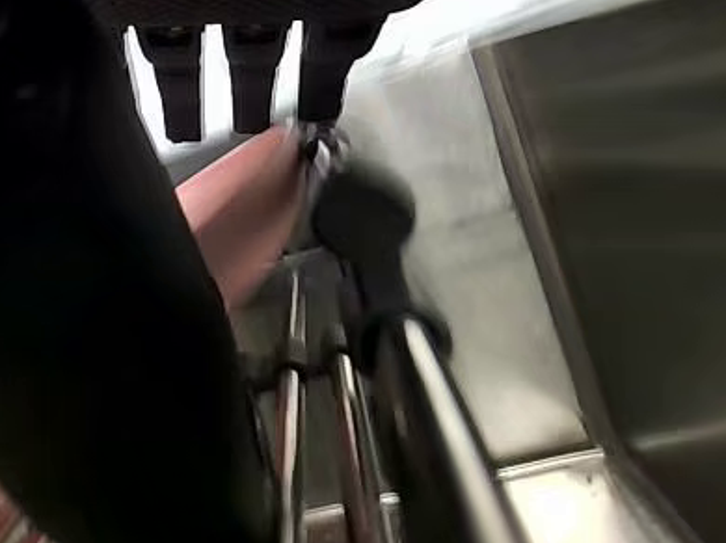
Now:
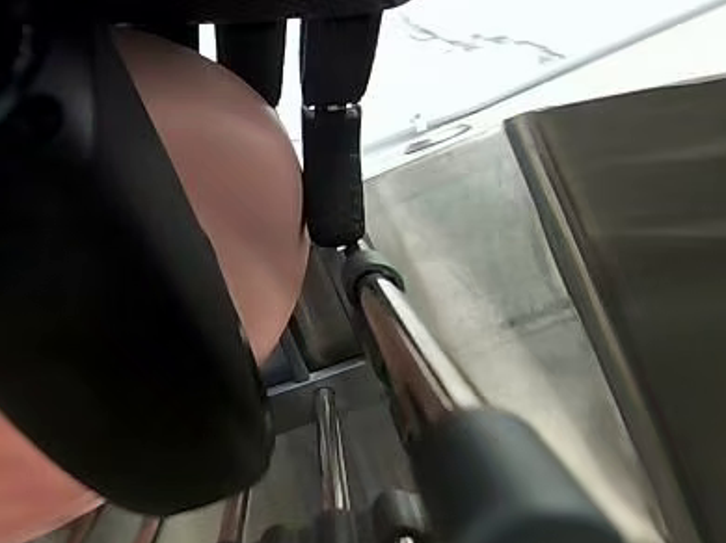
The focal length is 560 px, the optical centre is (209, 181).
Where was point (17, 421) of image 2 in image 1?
on the gripper
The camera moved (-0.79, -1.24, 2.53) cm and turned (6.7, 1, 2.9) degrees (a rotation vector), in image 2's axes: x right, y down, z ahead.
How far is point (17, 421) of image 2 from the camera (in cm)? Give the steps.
In image 1: it moves with the camera, so can't triangulate
Depth by eye ≈ 6.4 cm
